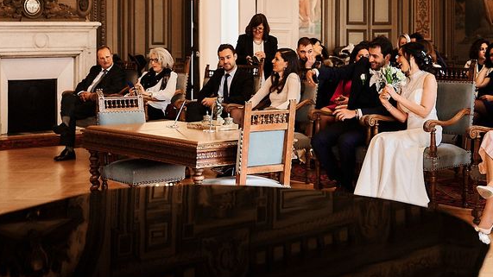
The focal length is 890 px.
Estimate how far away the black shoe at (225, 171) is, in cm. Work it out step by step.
Edge pixels: (213, 171), (235, 168)
Actual size parallel to the image plane ~ 17.2 cm
Apparent size = sqrt((235 - 213)**2 + (171 - 168)**2) = 22 px
Distance from the camera = focal length * actual size / apparent size = 890 * 17.2 / 22 = 695.8 cm
